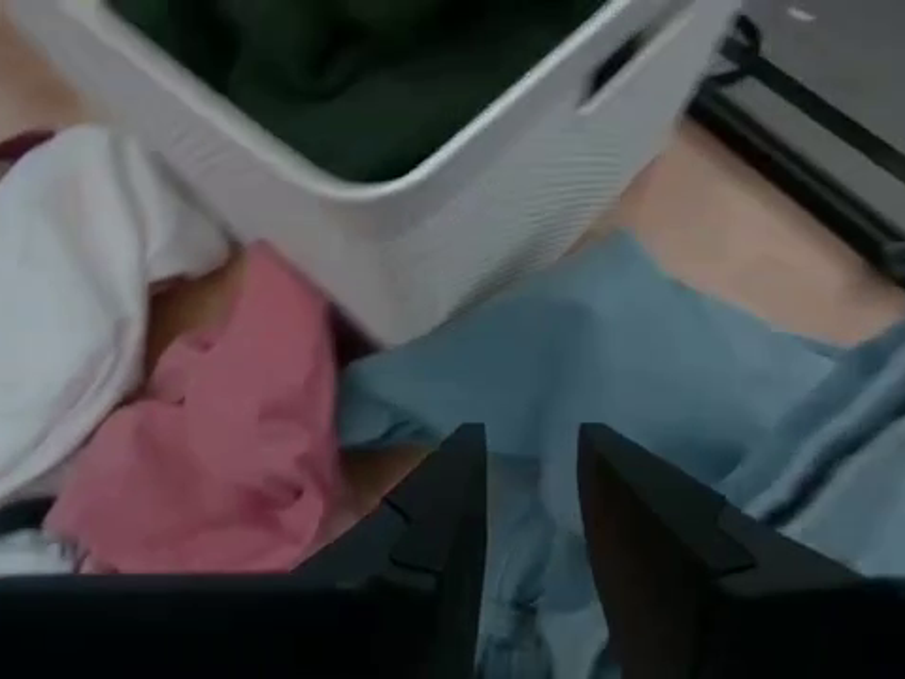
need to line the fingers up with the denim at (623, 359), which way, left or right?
Right.
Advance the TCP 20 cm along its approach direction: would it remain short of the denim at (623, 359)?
No.
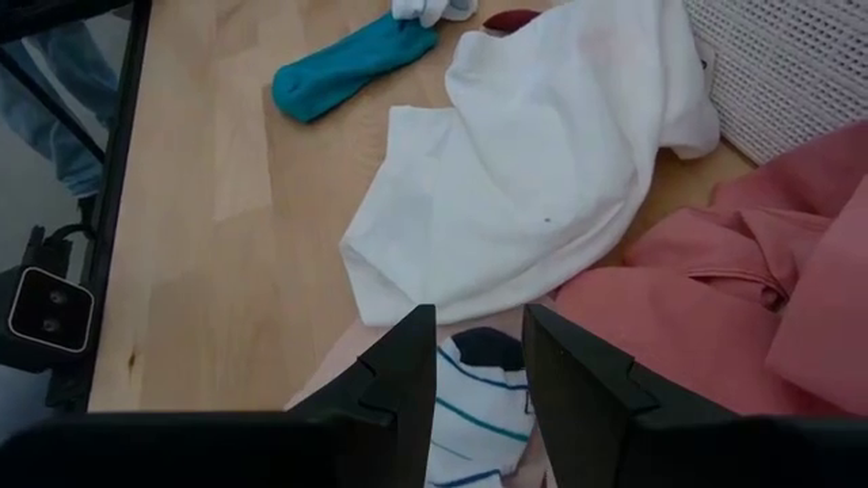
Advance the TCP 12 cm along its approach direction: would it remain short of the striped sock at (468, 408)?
No.
